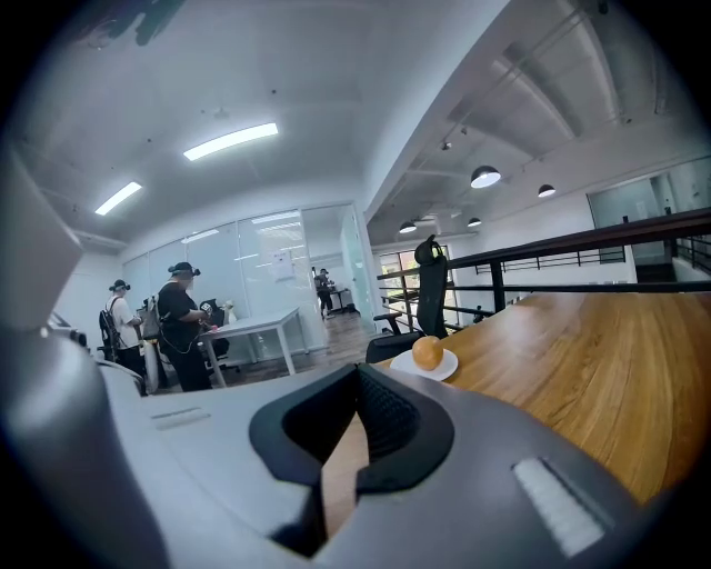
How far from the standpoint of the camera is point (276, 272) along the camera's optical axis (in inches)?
97.99

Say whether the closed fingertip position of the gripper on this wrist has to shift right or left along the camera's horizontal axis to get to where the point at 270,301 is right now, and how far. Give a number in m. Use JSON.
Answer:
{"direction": "left", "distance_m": 1.373}

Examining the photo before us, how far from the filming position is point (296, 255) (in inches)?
100.94

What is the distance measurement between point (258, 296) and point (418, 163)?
4061 millimetres

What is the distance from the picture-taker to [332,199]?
105.96 inches

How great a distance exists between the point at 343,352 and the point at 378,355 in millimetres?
1360

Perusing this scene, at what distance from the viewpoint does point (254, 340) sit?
92.92 inches

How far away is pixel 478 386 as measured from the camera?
229 mm

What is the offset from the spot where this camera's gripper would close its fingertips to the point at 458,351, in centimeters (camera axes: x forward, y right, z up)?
(25.6, 25.7, -12.1)

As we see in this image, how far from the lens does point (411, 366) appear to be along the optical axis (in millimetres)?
348

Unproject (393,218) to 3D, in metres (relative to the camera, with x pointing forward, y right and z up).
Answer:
(5.390, 1.218, 2.154)

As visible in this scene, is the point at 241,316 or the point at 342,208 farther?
the point at 342,208

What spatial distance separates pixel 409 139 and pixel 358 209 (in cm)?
165.8

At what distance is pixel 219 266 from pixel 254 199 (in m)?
1.27

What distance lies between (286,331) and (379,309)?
157.2 cm

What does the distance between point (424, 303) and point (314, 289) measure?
1.89 metres

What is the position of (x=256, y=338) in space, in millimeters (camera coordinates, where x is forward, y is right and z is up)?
(2367, -1631, -906)

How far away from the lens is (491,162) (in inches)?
120.61

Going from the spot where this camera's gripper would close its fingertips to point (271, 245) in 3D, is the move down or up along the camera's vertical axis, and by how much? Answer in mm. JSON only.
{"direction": "up", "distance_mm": 648}

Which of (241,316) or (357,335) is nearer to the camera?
(241,316)

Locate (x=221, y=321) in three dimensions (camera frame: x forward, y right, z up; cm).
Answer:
(204.2, -201.7, -59.0)

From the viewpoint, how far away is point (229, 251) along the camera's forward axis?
2.33 meters

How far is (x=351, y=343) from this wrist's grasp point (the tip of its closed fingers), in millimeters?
2633

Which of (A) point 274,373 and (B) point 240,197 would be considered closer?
(A) point 274,373

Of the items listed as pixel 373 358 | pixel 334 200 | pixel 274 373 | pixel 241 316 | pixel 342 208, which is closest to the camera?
pixel 373 358

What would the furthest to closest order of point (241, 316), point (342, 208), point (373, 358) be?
point (342, 208) → point (241, 316) → point (373, 358)

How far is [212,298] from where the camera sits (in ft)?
7.35
